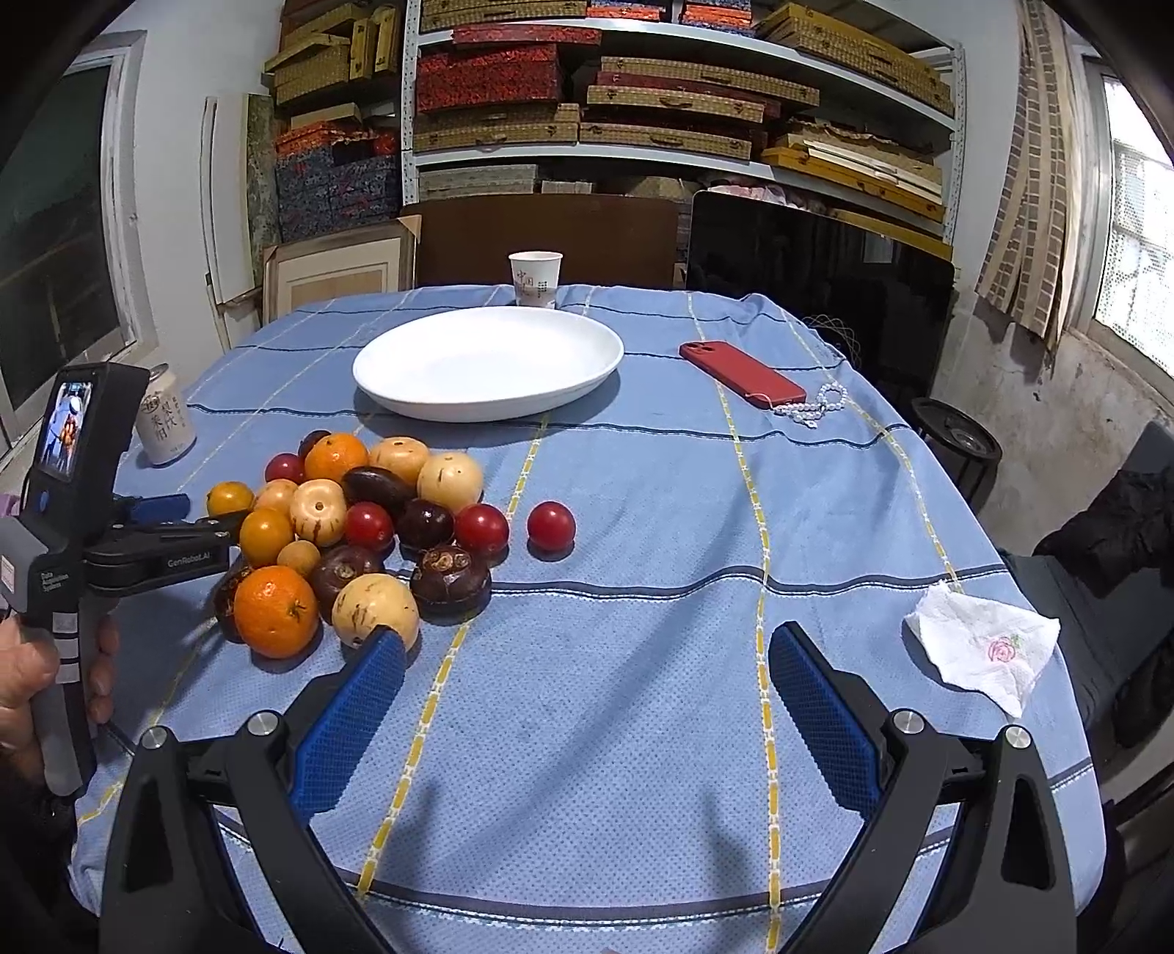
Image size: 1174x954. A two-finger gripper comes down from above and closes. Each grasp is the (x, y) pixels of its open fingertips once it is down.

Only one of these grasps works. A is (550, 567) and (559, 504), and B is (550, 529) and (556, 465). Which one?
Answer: A

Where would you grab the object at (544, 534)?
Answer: [[551, 576], [553, 498]]

